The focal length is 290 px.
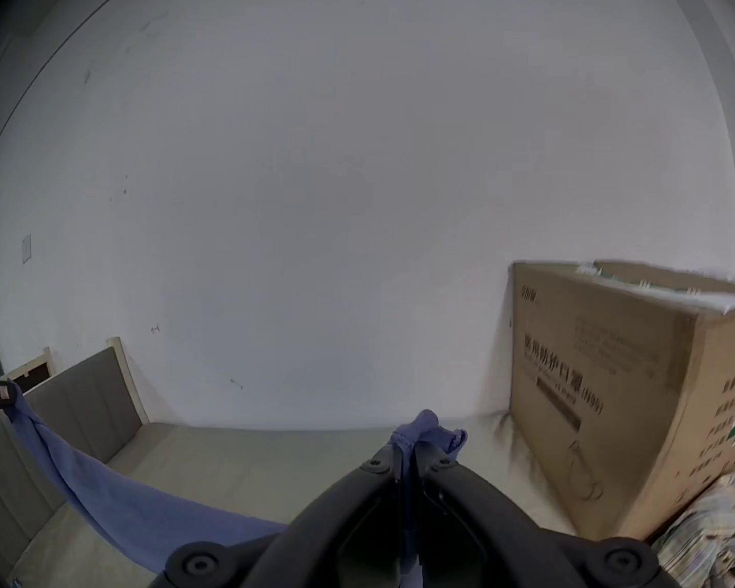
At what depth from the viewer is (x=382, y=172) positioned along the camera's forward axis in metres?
0.772

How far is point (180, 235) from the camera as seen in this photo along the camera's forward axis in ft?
2.842

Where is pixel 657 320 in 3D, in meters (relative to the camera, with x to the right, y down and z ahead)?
(0.361, 0.025, 0.240)

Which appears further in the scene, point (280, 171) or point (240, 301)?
point (240, 301)

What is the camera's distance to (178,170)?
32.68 inches

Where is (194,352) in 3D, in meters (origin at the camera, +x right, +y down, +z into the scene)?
(-0.630, 0.192, 0.934)

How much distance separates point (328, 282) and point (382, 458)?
0.765 meters

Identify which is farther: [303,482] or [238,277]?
[238,277]

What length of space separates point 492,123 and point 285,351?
926 millimetres

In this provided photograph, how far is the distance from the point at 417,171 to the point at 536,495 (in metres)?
0.884

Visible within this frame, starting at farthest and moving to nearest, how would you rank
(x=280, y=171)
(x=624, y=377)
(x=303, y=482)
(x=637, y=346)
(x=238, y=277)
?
1. (x=238, y=277)
2. (x=280, y=171)
3. (x=303, y=482)
4. (x=624, y=377)
5. (x=637, y=346)

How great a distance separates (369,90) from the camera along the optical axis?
0.733 m

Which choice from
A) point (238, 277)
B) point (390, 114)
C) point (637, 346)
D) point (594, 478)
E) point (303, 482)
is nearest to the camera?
point (637, 346)

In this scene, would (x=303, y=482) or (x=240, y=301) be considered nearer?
(x=303, y=482)

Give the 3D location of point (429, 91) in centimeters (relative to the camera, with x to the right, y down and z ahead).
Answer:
(15.4, -59.7, 71.4)

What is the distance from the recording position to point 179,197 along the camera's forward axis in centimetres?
84.5

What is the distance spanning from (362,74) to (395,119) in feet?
0.627

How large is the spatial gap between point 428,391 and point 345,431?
0.301 metres

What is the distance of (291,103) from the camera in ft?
2.497

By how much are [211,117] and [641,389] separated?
1275mm

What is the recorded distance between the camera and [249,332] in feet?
2.933

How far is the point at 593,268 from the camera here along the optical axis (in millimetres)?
680

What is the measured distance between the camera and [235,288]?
2.867ft
